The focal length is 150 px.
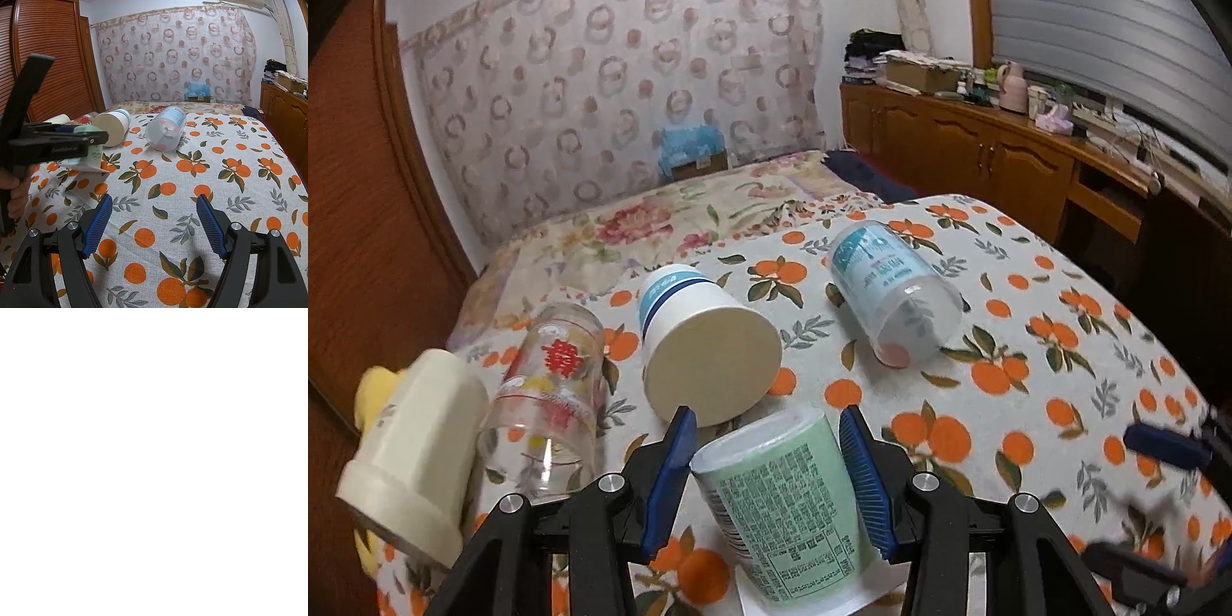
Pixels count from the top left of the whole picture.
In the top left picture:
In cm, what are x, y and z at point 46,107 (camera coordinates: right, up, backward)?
(-76.9, 34.4, -79.5)

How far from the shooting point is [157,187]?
18.4 cm

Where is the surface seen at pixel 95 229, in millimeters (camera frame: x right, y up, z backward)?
(-36, -46, -77)

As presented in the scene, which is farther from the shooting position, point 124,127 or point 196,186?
point 124,127

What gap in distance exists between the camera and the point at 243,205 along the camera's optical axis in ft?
0.46

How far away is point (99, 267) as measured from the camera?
103mm

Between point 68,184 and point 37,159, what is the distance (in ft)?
0.42

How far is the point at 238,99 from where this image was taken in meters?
1.75

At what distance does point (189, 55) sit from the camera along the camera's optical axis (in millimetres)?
1641

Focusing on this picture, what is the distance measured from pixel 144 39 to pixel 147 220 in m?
2.25

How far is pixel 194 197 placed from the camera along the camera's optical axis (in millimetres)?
163

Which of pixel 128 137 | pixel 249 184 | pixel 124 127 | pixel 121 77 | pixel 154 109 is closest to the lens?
pixel 249 184

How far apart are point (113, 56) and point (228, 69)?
66.60 inches

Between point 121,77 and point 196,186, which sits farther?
point 121,77

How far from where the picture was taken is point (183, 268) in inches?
3.83

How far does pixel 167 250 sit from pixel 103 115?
0.24 meters

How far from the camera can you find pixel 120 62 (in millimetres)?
1876
